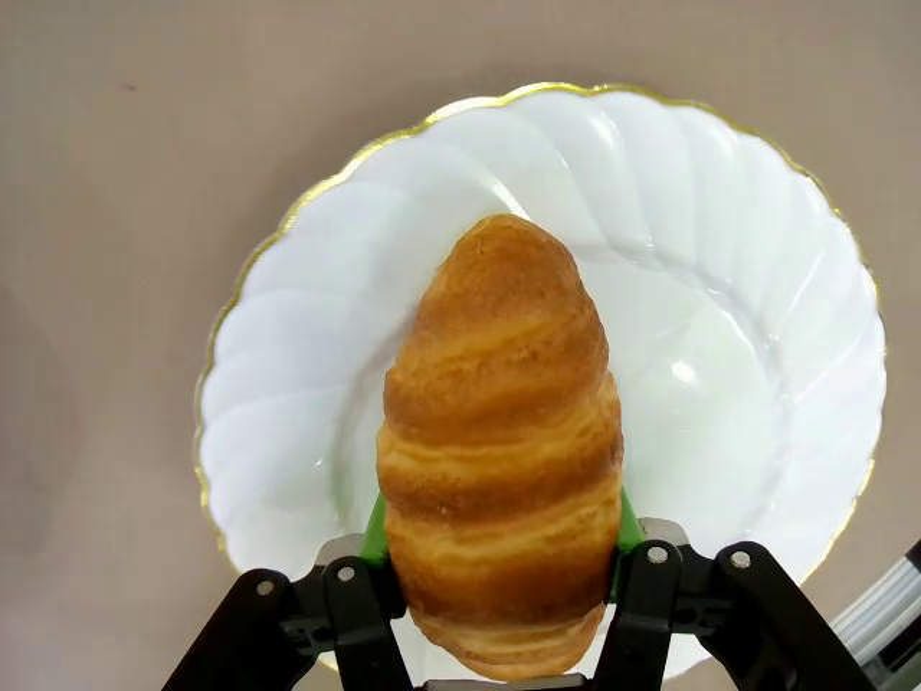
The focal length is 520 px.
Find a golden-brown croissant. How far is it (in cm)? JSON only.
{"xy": [497, 434], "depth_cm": 10.0}
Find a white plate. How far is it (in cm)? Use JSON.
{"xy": [720, 362], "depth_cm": 13.4}
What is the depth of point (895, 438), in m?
0.158
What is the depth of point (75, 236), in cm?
12.1
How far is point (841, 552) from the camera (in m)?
0.178
